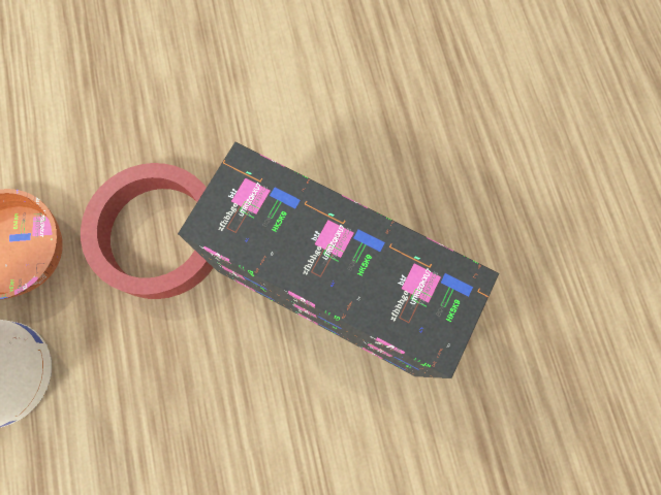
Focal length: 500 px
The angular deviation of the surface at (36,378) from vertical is 0 deg.
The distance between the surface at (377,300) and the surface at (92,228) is 224 mm.
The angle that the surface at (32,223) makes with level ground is 0 deg.
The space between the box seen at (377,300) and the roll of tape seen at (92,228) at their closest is 5 mm.
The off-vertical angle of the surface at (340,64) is 90 deg.
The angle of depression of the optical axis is 76 deg.
